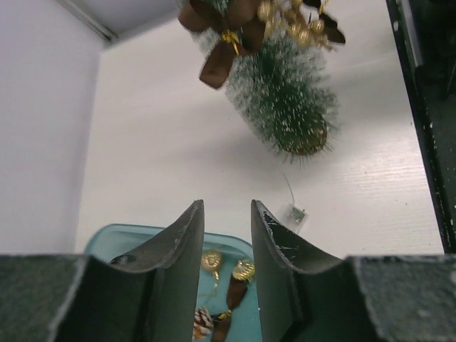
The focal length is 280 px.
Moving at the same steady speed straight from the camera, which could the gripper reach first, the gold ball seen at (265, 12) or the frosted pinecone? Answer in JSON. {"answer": "the gold ball"}
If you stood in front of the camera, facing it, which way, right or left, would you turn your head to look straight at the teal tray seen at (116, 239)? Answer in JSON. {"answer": "right"}
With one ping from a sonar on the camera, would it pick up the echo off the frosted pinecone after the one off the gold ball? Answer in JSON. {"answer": "yes"}
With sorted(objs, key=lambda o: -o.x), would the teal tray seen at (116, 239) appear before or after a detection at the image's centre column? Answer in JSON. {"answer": "after"}
